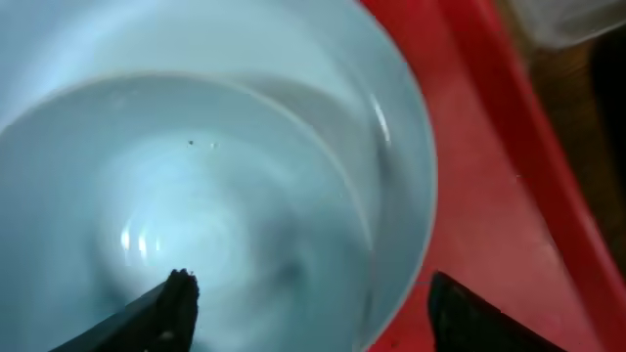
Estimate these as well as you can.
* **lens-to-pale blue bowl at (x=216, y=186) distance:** 13.9 cm
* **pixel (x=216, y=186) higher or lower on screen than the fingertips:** higher
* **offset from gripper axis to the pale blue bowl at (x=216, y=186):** 4.2 cm to the left and 0.7 cm up
